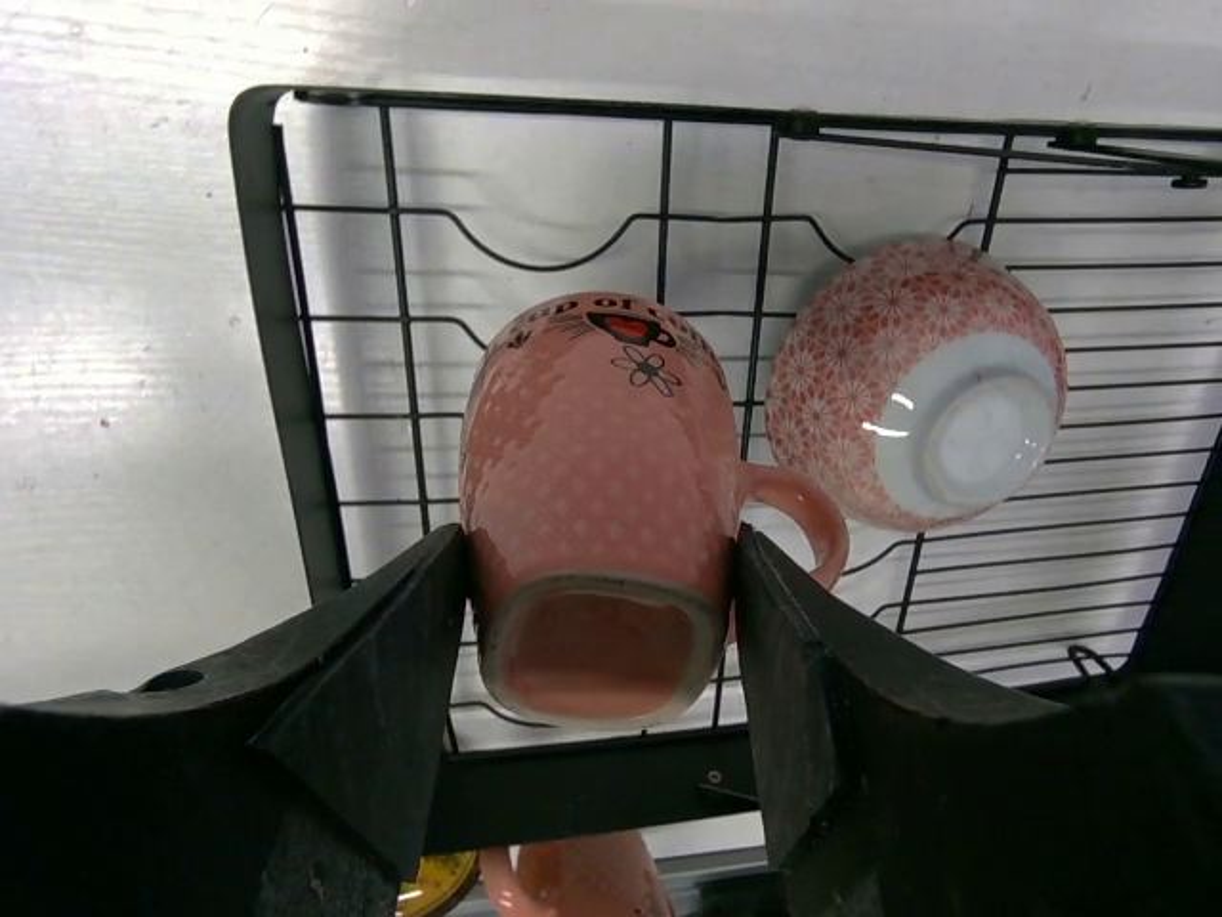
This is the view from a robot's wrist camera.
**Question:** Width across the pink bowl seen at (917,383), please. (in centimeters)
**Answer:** To fit around the pink bowl seen at (917,383), the fingers should spread 9.8 centimeters.

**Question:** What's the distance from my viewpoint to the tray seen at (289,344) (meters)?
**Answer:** The tray seen at (289,344) lies at roughly 0.241 meters from the camera.

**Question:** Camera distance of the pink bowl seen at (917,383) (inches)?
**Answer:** Relative to the camera, the pink bowl seen at (917,383) sits at a depth of 9.8 inches.

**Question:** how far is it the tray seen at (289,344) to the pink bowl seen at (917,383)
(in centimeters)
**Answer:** The tray seen at (289,344) and the pink bowl seen at (917,383) sit about 20.6 centimeters from each other.

